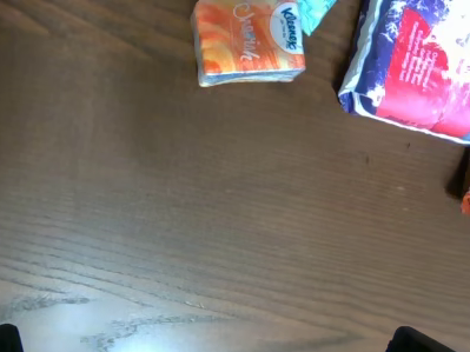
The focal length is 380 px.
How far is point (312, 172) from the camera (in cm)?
30.2
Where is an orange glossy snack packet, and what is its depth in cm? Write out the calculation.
Position in the image: (247, 31)
Edge pixels: (196, 43), (302, 36)
Apparent span = sqrt((302 - 196)^2 + (43 - 36)^2) = 106 px
Real span: about 7.3 cm
Depth = focal length * real span / apparent span = 380 * 7.3 / 106 = 26.2 cm
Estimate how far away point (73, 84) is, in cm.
27.2
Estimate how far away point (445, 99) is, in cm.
25.2
